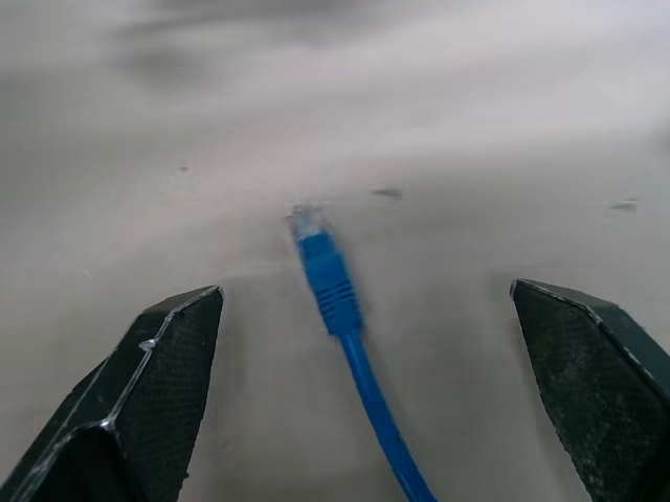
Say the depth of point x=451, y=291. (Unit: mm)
About 115mm from the camera.

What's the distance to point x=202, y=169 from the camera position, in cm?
14.0cm.

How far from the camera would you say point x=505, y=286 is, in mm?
The camera is 116mm from point x=505, y=286.

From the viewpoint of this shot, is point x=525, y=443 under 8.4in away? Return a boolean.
true

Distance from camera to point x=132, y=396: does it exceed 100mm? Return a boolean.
false

